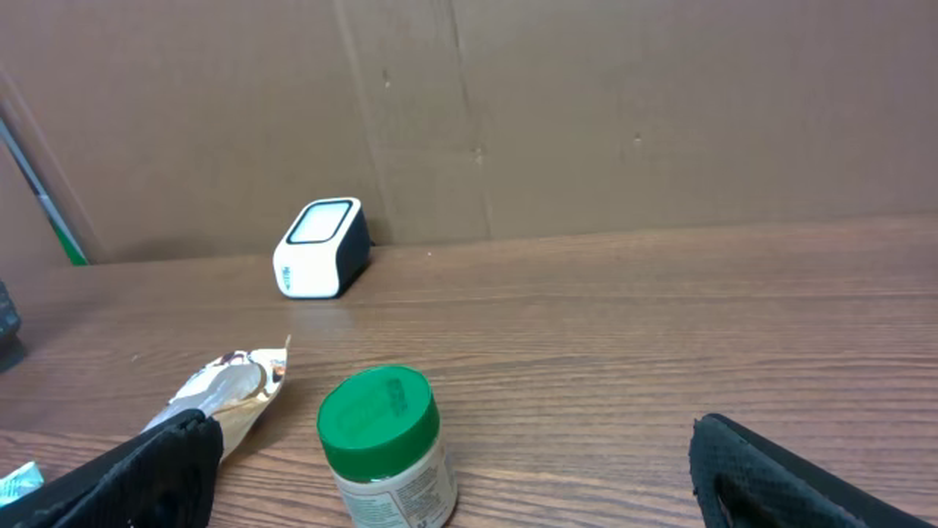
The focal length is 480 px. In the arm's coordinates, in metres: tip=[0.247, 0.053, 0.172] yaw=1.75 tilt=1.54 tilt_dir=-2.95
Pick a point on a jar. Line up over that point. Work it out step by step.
Jar: pixel (378, 415)
Where the gripper would land: below the picture
Gap right in the picture ≈ -0.067 m
Gap up in the picture ≈ 0.123 m
Picture right, in the arm's axes = (cos(yaw), sin(yaw)) = (cos(1.75), sin(1.75)) = (-0.178, 0.984)
Picture up, in the arm's axes = (-sin(yaw), cos(yaw)) = (-0.984, -0.178)
Move = gap right × picture right + gap up × picture up = -0.067 × (-0.178, 0.984) + 0.123 × (-0.984, -0.178) = (-0.109, -0.088) m
Goal = tip + move = (0.247, 0.053) + (-0.109, -0.088) = (0.138, -0.035) m
Length of the move = √((-0.109)² + (-0.088)²) = 0.140 m
Lined up before moving (within 0.02 m)? 0.140 ≥ 0.02, so no
